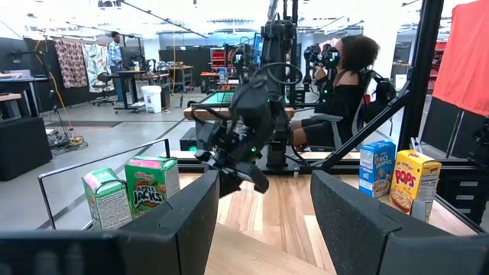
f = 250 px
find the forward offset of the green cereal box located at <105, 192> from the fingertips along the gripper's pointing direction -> Around 6.7 in
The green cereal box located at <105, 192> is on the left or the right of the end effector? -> Left
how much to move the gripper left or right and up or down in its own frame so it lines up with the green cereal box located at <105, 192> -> Left 7.4 in; down 4.4 in
